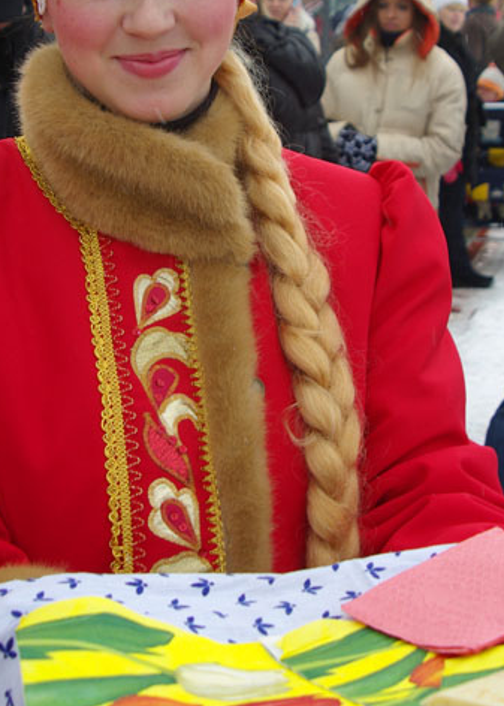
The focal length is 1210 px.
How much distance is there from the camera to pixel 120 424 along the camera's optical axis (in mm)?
1534

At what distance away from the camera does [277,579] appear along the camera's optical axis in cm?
137

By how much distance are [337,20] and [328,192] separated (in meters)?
9.91

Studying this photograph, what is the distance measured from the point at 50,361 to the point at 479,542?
0.58 metres

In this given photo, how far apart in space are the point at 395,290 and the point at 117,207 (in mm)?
424

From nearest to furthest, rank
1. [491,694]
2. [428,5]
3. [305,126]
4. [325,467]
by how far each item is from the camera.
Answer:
[491,694] < [325,467] < [305,126] < [428,5]

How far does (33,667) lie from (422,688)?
350 mm

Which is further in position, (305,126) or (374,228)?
(305,126)

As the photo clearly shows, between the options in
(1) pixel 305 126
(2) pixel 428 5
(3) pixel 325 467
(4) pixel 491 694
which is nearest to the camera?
(4) pixel 491 694

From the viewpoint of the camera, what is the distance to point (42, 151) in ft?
5.28

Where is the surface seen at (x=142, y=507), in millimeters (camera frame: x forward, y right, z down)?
(1533, -137, 193)

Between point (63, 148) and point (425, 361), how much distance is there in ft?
1.88

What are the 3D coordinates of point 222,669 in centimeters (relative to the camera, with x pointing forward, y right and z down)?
(115, -3, 30)

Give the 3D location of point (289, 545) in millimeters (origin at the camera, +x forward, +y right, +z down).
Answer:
(1615, 49, 252)

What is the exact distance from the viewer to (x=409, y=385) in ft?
5.45

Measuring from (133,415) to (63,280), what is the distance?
0.66ft

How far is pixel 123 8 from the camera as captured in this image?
1528 millimetres

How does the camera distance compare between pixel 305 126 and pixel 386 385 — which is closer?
pixel 386 385

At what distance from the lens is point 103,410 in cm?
153

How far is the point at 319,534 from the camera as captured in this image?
1.56 m

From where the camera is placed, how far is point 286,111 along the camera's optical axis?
457 cm

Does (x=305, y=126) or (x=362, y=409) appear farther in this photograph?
(x=305, y=126)

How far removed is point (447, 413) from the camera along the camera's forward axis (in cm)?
165
